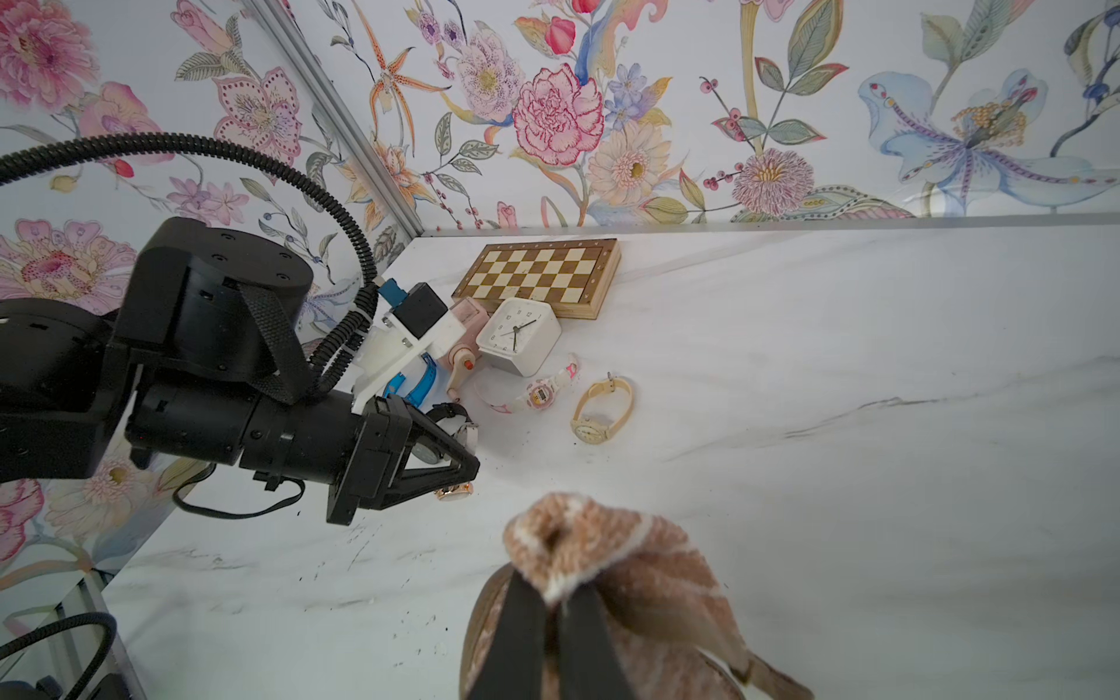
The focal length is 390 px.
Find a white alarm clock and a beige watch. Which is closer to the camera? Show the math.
White alarm clock: at (519, 336), depth ≈ 49.1 cm
Beige watch: at (588, 429), depth ≈ 40.0 cm
Comparison: 40.0 < 49.1
Closer: beige watch
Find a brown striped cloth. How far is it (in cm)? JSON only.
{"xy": [573, 541], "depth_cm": 7.8}
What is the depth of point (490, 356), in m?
0.500
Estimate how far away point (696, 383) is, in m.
0.399
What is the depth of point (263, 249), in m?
0.218
